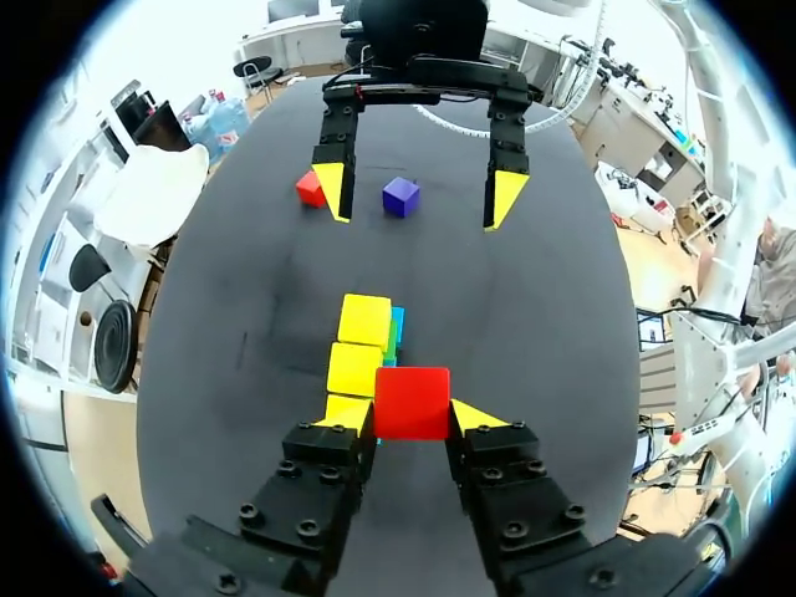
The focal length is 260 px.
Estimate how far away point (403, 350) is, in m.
0.246
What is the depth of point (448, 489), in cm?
20.3
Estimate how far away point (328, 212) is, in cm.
29.2
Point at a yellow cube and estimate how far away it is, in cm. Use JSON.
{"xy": [366, 316], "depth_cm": 16.3}
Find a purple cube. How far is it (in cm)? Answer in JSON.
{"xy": [402, 193], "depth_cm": 26.8}
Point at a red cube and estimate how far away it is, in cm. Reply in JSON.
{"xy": [413, 394], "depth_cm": 10.8}
